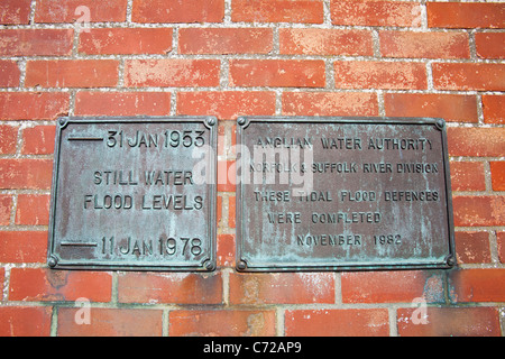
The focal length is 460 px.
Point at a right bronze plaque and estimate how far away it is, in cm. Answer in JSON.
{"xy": [342, 195], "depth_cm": 97.9}
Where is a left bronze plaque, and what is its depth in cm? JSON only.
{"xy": [134, 195], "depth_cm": 97.4}
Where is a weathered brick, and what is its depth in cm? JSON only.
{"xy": [171, 288], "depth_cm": 95.6}
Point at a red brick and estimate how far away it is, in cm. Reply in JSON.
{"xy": [282, 288], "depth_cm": 95.8}
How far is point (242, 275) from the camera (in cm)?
96.1
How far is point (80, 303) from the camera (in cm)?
95.6
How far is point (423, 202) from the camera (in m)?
0.99
